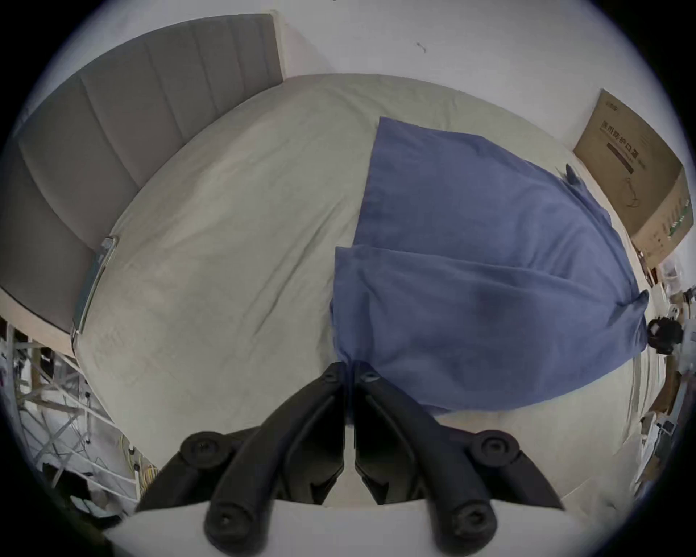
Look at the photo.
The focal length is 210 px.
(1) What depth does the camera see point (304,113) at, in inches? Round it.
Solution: 12
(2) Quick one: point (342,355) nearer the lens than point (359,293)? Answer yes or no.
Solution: Yes.
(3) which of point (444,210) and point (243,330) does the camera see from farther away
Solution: point (444,210)
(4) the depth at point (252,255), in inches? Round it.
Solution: 6
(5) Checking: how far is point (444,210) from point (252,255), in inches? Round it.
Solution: 7
